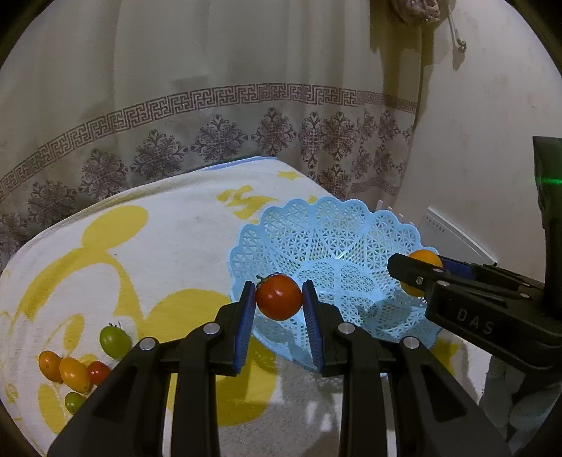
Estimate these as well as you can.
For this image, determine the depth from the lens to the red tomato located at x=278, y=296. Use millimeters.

114 mm.

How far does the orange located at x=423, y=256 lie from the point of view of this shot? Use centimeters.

13.6 cm.

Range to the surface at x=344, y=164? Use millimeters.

612 mm.

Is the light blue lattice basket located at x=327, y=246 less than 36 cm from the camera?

Yes.

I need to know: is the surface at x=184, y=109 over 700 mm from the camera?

No.

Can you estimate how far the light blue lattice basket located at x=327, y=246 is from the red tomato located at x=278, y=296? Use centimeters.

16.6 cm.

